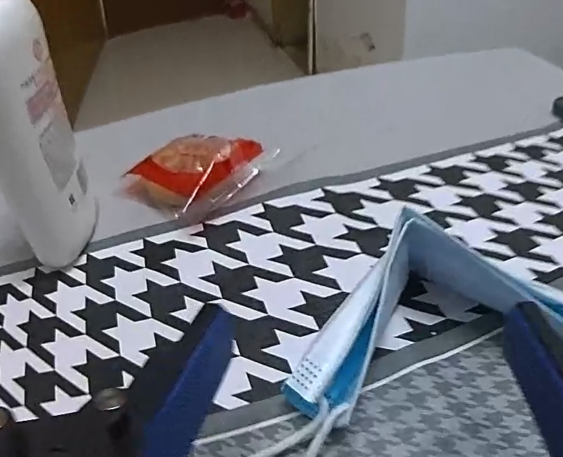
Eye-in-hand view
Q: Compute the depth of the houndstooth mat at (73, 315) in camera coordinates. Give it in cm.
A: 21.3 centimetres
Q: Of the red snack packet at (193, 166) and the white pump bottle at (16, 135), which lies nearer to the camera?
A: The white pump bottle
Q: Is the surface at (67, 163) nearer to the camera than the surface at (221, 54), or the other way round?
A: The surface at (67, 163)
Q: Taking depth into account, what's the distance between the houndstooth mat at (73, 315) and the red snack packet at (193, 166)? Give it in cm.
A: 10.9 centimetres
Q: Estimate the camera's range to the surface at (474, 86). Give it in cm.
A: 35.8 centimetres
